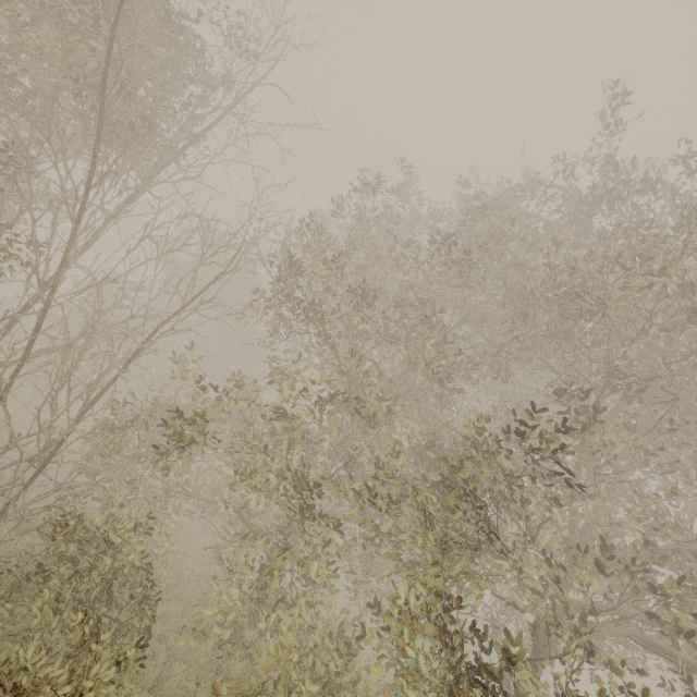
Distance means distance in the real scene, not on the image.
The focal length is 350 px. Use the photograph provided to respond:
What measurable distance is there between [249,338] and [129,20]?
1709 cm

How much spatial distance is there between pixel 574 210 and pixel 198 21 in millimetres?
8904

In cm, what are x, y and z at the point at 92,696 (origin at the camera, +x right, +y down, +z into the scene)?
(-239, 325, 325)

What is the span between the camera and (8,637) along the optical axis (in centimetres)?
589

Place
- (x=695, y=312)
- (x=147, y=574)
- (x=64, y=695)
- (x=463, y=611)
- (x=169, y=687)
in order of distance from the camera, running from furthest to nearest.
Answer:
(x=463, y=611)
(x=169, y=687)
(x=147, y=574)
(x=695, y=312)
(x=64, y=695)

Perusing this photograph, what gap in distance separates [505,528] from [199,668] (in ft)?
25.6

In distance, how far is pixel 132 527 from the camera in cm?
597

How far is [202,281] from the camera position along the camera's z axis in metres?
19.3

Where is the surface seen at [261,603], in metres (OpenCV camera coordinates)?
(-1.56, 4.59, 6.26)

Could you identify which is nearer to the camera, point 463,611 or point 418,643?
point 418,643

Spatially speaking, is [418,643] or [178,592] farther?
[178,592]

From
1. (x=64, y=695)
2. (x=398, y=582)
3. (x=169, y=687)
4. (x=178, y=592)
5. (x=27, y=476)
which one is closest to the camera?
(x=64, y=695)

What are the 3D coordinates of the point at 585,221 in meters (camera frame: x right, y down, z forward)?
(5.27, -2.82, 7.75)

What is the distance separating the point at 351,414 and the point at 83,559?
4884mm

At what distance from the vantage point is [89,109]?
632cm

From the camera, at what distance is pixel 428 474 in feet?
24.8

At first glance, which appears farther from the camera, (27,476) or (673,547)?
(27,476)

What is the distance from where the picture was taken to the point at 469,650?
17.7m

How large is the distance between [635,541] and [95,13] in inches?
565

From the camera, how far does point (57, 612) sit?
232 inches

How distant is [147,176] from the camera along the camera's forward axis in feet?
24.8

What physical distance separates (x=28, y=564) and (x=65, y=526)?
2.94ft

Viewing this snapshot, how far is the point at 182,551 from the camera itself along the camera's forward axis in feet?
24.7
